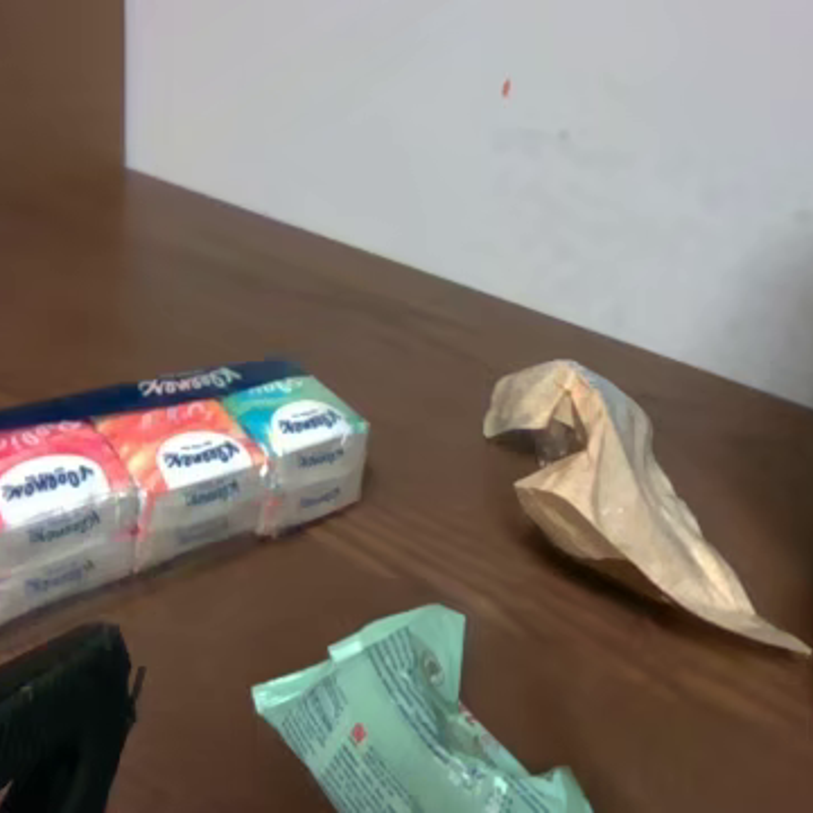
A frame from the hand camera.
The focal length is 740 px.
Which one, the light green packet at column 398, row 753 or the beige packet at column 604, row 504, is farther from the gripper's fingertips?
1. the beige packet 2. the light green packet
1.

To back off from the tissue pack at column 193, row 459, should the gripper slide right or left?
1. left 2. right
2.

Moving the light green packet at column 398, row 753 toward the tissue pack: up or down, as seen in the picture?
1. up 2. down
1.

